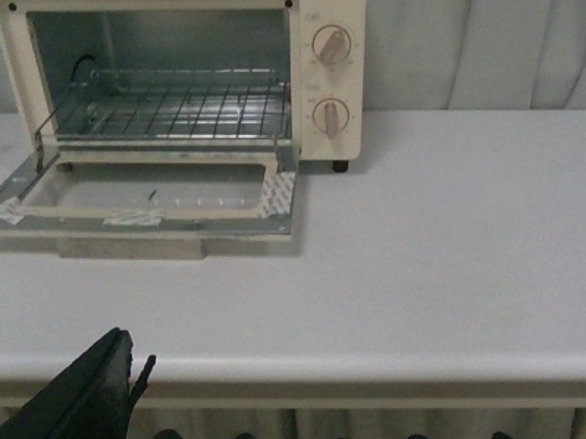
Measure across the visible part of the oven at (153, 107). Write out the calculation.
True size ≈ 35.9 cm
Edges: (18, 107), (360, 107)
Apparent size = 360 − 18 = 342 px
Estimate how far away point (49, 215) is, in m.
0.548
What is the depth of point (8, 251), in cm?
54.0
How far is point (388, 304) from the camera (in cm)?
48.2
